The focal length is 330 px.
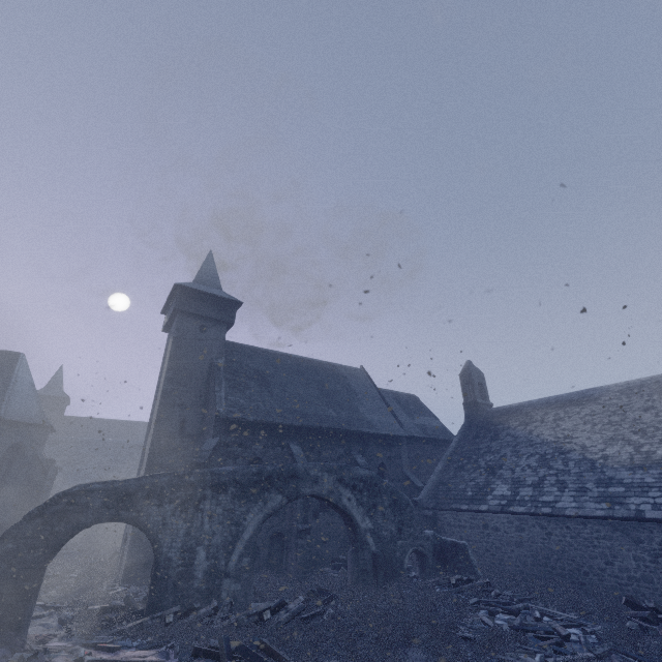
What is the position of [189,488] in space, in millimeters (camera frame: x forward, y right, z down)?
(11719, -4999, 5585)

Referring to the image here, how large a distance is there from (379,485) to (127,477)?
30464 mm

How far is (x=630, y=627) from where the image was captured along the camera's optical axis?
8945 mm

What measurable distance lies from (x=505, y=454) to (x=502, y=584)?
710cm

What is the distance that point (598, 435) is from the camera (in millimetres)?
16281

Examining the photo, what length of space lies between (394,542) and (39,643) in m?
12.2

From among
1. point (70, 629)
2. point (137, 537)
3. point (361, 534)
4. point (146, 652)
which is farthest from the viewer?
point (137, 537)

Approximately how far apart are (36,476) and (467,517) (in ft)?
80.7

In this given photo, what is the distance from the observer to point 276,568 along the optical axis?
15859mm

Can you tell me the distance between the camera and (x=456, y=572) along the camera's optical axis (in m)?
14.7

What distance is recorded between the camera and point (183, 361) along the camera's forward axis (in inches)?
765

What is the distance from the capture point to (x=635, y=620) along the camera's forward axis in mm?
9406

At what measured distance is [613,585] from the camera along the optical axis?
40.3ft

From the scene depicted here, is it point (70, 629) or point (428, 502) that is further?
point (428, 502)

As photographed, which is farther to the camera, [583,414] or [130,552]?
[583,414]

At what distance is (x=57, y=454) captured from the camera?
1310 inches

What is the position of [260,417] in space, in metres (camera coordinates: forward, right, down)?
(17.77, -3.80, 4.64)

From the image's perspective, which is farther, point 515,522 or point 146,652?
point 515,522

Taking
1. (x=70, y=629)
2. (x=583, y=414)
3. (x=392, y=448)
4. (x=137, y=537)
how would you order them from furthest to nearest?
(x=392, y=448), (x=583, y=414), (x=137, y=537), (x=70, y=629)

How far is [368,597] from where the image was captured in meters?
11.8

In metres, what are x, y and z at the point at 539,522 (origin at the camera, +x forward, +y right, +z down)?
(14.73, 9.27, 8.54)

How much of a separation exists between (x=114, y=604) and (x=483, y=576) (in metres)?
13.9

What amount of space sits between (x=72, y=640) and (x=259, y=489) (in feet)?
20.5
